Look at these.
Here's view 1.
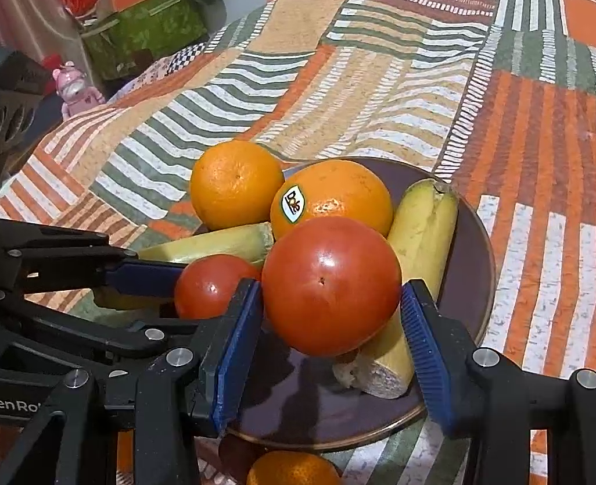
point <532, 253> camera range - 6.9 inches.
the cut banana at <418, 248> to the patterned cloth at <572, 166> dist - 6.2 inches.
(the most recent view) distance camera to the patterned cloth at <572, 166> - 7.8 inches.
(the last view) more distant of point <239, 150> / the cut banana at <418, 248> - Point <239, 150>.
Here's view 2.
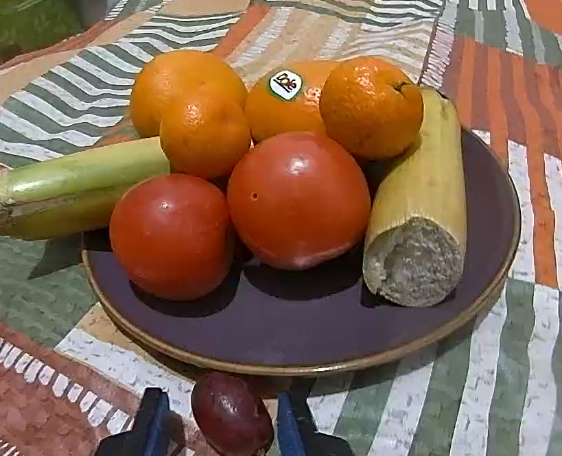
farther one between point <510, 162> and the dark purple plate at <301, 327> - Point <510, 162>.
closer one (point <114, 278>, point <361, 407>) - Point <361, 407>.
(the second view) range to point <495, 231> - 5.9 inches.
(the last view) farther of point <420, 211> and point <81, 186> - Point <81, 186>.
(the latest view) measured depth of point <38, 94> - 12.1 inches.
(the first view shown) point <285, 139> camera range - 12.2 inches.
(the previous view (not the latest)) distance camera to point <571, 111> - 9.5 inches.
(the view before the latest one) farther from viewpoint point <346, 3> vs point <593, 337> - Point <346, 3>.
